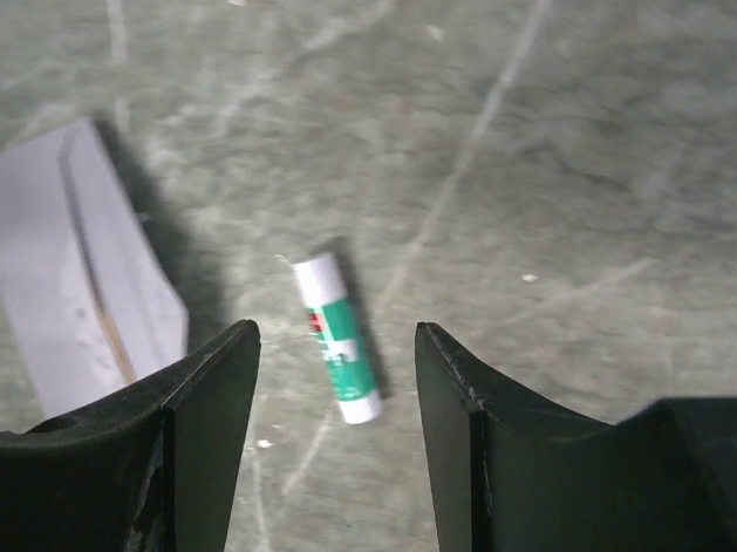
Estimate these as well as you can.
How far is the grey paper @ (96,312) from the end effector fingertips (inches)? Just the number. 8.4
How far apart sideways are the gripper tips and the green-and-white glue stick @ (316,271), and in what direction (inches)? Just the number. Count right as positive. -0.5
